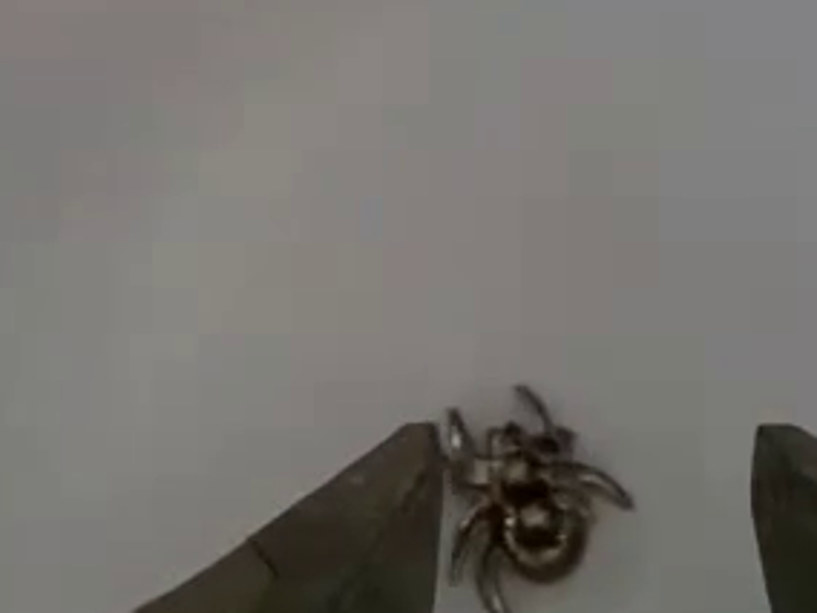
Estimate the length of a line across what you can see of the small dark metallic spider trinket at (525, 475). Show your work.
Real span ≈ 2.5 cm
Edges: (452, 549), (572, 429)
Apparent span = √((572 − 452)² + (549 − 429)²) = 170 px
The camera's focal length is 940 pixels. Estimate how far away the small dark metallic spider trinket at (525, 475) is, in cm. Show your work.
Depth = focal length × real span ÷ apparent span = 940 × 2.5 ÷ 170 = 13.8 cm
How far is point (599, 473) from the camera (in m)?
0.138
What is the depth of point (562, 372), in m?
0.141
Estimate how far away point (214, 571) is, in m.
0.069
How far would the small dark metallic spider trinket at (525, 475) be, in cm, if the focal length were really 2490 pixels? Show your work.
Depth = focal length × real span ÷ apparent span = 2490 × 2.5 ÷ 170 = 36.6 cm
